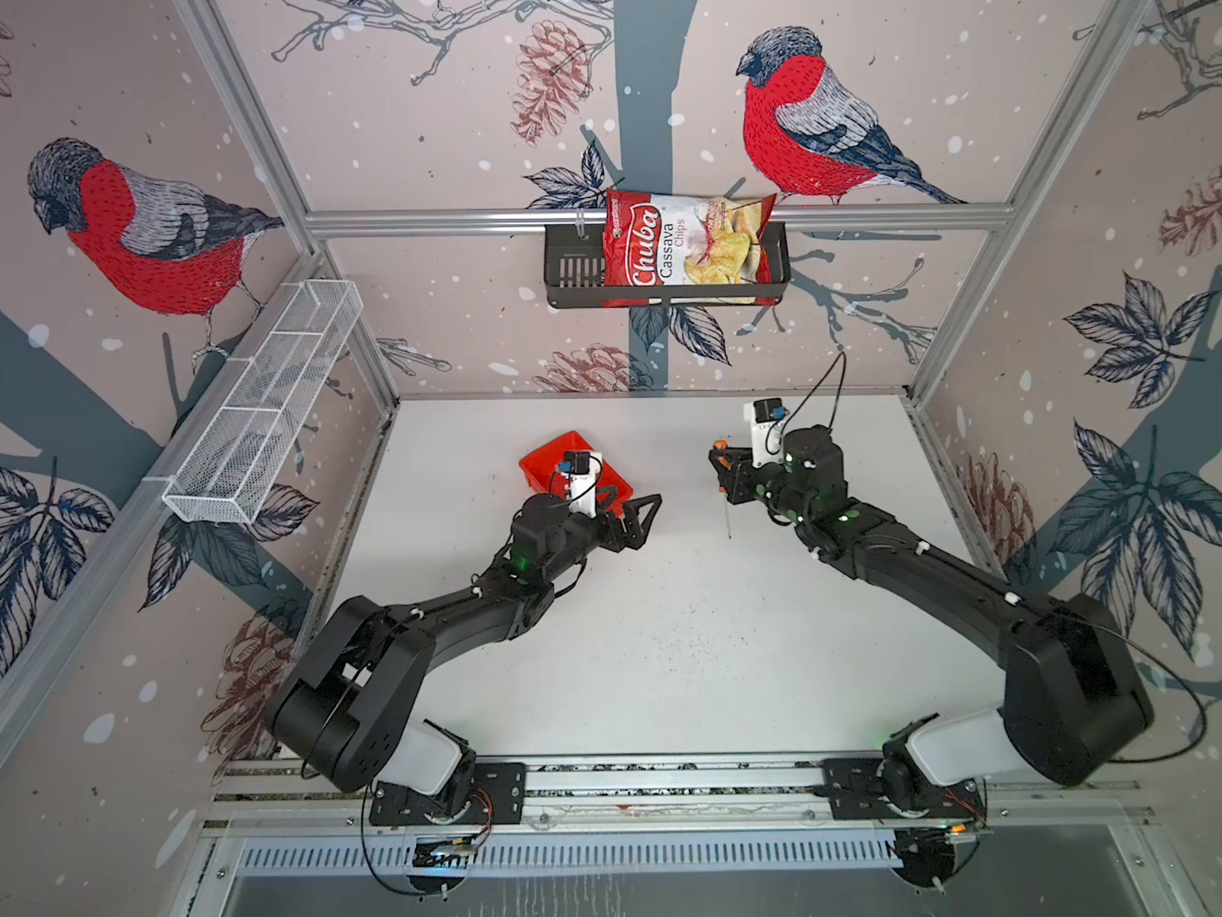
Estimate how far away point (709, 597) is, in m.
0.929
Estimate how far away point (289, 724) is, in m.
0.444
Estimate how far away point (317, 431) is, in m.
1.018
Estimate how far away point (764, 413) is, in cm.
73.7
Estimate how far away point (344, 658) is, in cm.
49.5
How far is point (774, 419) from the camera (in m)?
0.729
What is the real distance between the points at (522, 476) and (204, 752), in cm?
59.3
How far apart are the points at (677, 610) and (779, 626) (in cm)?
16.6
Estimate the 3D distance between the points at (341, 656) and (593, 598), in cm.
51.7
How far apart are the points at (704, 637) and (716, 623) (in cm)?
3.4
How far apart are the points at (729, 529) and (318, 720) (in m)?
0.585
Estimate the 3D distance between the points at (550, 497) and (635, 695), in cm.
36.2
